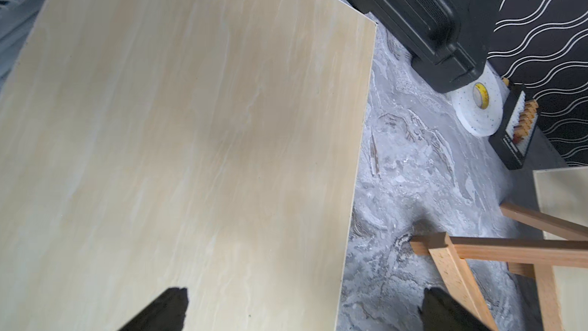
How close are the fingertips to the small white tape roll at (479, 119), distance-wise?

42 cm

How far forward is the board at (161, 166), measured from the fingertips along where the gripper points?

13 cm

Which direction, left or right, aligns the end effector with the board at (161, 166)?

left

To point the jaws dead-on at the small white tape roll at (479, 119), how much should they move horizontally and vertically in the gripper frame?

right by 28 cm and down by 4 cm

